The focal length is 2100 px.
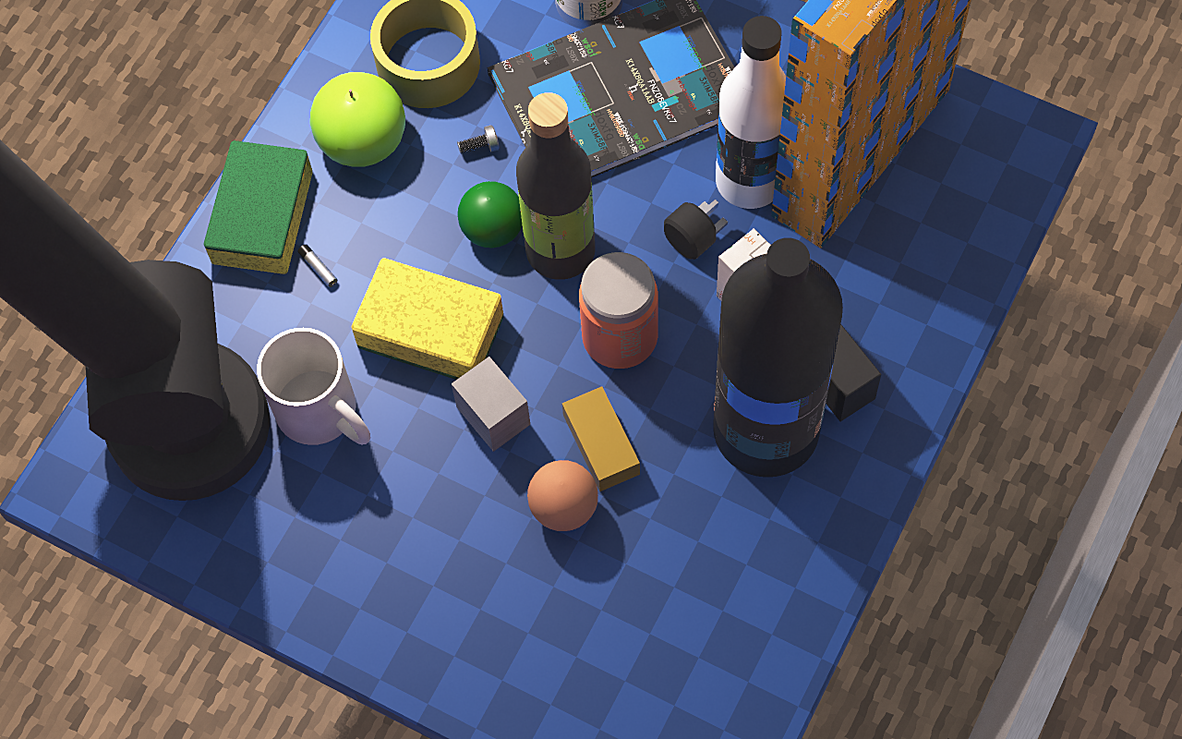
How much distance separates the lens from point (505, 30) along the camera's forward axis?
189.4 cm

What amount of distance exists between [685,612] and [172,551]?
419 mm

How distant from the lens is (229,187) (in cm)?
179.7

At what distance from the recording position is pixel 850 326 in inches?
69.55

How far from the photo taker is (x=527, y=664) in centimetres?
165.6

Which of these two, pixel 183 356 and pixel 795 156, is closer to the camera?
pixel 183 356

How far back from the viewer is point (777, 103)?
167.6 cm

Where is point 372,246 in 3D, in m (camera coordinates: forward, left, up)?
(1.810, 0.188, 0.106)

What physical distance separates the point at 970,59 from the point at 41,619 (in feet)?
4.659

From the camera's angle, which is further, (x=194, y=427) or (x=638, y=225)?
(x=638, y=225)

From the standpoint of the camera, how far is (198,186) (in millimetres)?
2803

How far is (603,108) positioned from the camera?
6.049ft

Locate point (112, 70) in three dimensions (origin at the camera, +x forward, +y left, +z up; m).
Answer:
(2.879, 0.657, 0.410)

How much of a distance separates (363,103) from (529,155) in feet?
0.679

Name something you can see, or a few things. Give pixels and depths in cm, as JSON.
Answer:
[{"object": "block", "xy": [491, 404], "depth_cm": 169.3}, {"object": "bolt", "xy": [480, 141], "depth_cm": 183.2}]

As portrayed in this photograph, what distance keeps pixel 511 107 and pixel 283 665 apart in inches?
37.47

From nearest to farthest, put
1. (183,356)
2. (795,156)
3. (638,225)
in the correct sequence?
1. (183,356)
2. (795,156)
3. (638,225)

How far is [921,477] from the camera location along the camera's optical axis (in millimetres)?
1710
